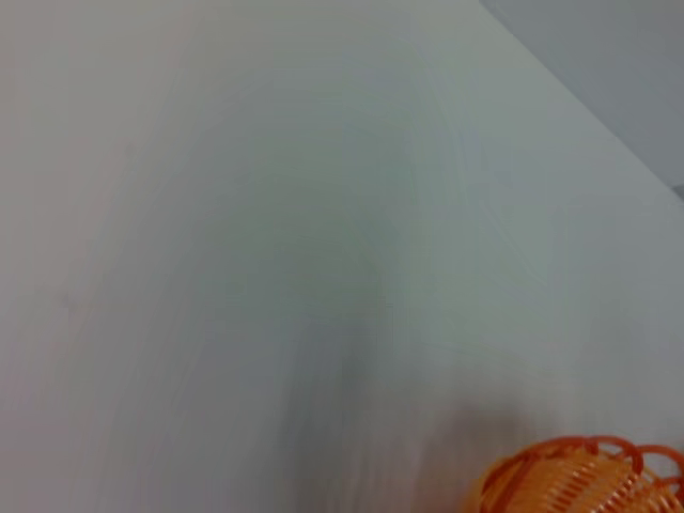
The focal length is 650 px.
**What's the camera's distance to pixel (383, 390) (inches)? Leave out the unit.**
8.5

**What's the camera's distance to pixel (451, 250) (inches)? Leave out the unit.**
10.4

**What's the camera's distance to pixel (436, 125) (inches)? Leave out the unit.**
11.0

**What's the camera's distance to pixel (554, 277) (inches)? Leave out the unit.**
12.5

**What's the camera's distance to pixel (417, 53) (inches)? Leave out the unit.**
11.2

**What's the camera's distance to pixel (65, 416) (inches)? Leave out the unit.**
5.9

